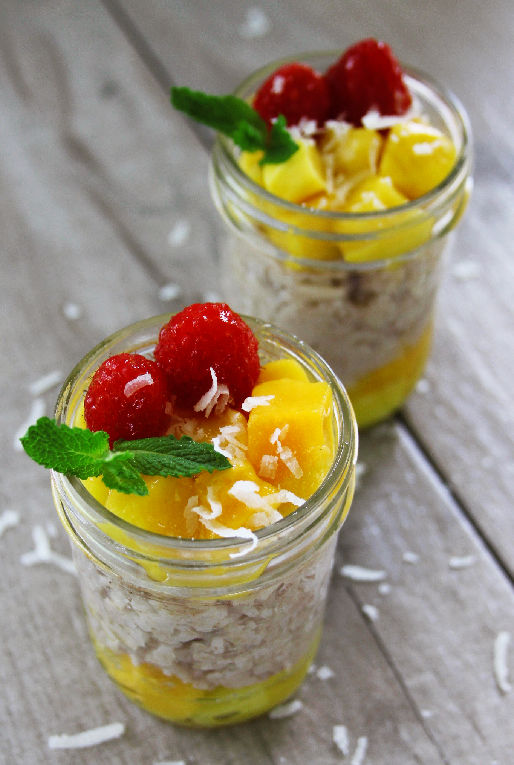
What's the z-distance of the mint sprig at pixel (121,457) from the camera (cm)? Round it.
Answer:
28
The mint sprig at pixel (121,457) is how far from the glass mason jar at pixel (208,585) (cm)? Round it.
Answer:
4
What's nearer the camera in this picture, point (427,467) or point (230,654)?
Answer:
point (230,654)
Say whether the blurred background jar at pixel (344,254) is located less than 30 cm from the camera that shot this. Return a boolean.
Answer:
false
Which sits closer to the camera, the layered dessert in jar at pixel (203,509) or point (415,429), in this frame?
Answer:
layered dessert in jar at pixel (203,509)
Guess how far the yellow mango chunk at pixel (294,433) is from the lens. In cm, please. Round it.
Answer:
30
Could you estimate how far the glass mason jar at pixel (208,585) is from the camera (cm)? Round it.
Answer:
29
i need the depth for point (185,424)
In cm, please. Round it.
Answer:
31
